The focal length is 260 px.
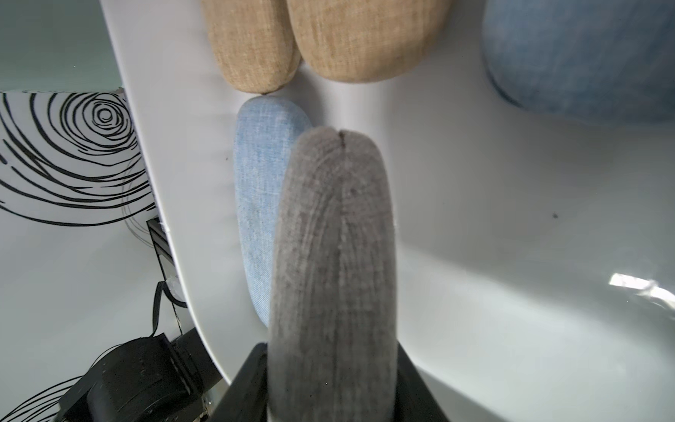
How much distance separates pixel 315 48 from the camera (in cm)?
9.4

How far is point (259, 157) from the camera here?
13.6 centimetres

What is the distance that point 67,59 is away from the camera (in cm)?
24.4

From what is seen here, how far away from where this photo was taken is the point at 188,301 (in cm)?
18.0

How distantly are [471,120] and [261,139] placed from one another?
0.096 metres

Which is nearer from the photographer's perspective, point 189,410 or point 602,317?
point 602,317

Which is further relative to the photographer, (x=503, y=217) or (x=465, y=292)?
(x=465, y=292)

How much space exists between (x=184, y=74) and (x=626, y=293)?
0.217 metres

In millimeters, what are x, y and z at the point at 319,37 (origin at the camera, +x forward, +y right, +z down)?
(90, -7, -58)

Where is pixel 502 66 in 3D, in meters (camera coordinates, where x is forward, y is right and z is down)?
(0.065, 0.041, -0.033)

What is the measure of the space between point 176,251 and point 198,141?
0.070m

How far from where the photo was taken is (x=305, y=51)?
98 millimetres

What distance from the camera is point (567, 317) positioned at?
0.099m

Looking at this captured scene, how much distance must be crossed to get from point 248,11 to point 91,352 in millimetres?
624

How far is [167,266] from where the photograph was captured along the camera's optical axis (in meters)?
0.480

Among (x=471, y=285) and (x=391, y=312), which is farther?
(x=471, y=285)

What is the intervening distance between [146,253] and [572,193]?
2.035 ft

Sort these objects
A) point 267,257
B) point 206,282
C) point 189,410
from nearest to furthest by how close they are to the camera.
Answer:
point 267,257, point 206,282, point 189,410

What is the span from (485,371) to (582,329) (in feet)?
0.158

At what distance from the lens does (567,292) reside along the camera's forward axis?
9.7 centimetres

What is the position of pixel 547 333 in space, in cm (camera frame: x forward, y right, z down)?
(10.5, 8.2, 4.5)

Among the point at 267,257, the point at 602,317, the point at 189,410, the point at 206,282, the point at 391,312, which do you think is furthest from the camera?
the point at 189,410

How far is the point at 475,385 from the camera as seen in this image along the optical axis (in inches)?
5.29
